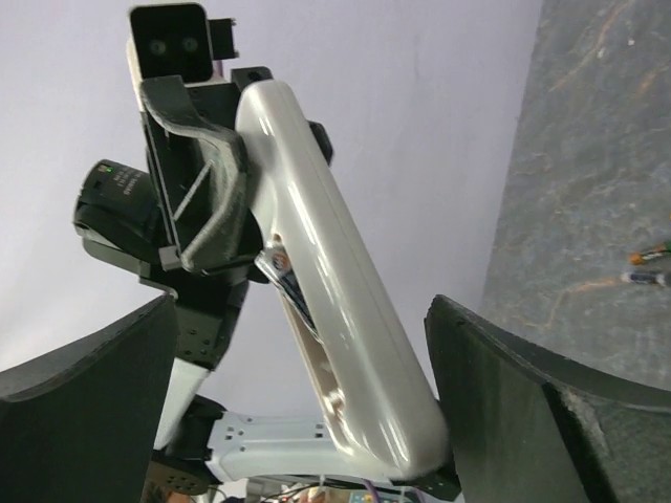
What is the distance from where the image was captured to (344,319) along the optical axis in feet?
0.404

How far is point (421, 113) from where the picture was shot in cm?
72.9

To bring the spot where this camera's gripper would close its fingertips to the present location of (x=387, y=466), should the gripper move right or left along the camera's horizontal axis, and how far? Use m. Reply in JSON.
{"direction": "right", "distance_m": 0.025}

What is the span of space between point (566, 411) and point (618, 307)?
36.3 centimetres

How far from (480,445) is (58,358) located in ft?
0.309

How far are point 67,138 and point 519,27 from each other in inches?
29.19

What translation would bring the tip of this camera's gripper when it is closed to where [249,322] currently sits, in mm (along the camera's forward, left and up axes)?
(621, 138, -104)

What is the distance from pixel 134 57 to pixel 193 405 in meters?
0.395

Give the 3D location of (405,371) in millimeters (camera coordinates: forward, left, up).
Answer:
(118, -18, -31)

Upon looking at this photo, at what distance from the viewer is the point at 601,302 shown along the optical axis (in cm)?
40.3

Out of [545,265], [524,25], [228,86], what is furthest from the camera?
[524,25]

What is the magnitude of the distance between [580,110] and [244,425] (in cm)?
49.2

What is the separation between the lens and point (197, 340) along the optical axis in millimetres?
338

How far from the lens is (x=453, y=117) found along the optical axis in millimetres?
730

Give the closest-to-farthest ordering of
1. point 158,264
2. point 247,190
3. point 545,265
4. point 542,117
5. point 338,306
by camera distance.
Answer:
1. point 338,306
2. point 247,190
3. point 158,264
4. point 545,265
5. point 542,117

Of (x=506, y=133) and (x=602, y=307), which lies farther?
(x=506, y=133)

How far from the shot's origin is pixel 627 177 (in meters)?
0.395

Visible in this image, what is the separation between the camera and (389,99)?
72.5 centimetres

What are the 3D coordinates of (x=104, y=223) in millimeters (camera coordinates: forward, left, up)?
(287, 152, 18)

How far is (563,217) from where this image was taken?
0.489 m

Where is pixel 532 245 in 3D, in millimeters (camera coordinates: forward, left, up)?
(551, -231, 7)

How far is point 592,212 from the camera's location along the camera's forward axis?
436mm

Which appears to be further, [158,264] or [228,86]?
[158,264]

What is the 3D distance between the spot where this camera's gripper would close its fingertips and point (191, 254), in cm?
6.4

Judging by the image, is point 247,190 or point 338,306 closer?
point 338,306

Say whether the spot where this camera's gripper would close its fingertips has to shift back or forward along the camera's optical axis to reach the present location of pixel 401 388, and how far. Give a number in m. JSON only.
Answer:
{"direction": "back", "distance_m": 0.034}

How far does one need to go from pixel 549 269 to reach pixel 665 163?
6.73 inches
